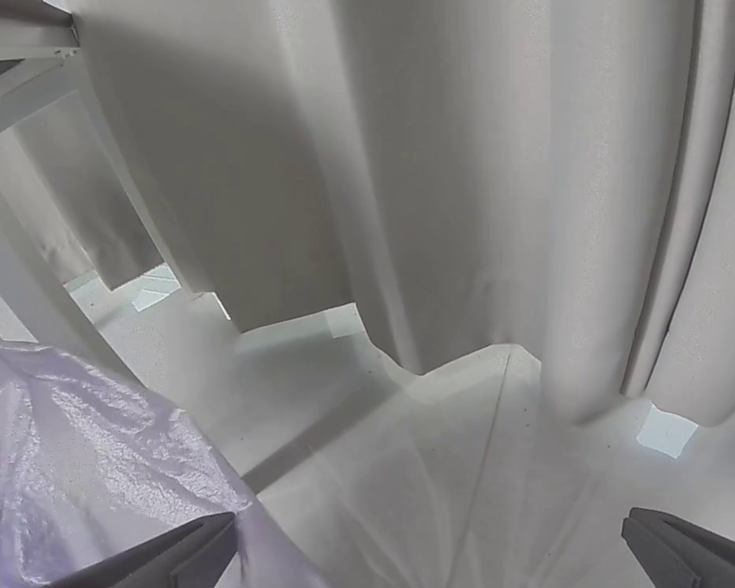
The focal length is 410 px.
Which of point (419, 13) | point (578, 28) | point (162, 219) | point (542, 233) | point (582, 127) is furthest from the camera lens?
point (162, 219)

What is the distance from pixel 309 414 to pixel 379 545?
16.1cm

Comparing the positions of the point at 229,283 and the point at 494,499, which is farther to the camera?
the point at 229,283

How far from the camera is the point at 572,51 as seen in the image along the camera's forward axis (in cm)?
15.4

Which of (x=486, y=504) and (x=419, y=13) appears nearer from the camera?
(x=419, y=13)

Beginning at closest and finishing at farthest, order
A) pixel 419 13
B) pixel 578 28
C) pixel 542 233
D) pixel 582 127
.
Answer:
pixel 578 28
pixel 582 127
pixel 419 13
pixel 542 233

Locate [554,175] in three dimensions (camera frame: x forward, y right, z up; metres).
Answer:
(0.207, 0.102, 0.067)

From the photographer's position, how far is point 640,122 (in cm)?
15.3

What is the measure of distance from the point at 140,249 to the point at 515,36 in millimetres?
643

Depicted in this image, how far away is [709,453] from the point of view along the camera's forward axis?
0.266 m

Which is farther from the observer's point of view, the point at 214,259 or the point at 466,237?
the point at 214,259

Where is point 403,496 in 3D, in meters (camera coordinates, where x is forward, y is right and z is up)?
(0.327, 0.028, -0.174)

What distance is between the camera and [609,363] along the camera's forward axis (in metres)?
0.256

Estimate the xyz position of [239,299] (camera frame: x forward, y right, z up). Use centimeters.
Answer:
(47.9, -15.2, -0.5)

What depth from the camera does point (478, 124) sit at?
245mm

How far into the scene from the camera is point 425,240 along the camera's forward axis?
301 millimetres

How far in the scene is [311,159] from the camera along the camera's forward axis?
379mm

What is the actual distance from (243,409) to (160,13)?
1.285 feet

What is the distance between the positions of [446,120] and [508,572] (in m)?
0.326

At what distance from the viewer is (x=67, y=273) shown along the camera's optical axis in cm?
74.8

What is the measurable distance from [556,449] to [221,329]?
461 mm

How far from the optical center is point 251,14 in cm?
29.2

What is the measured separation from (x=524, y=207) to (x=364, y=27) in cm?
16.2
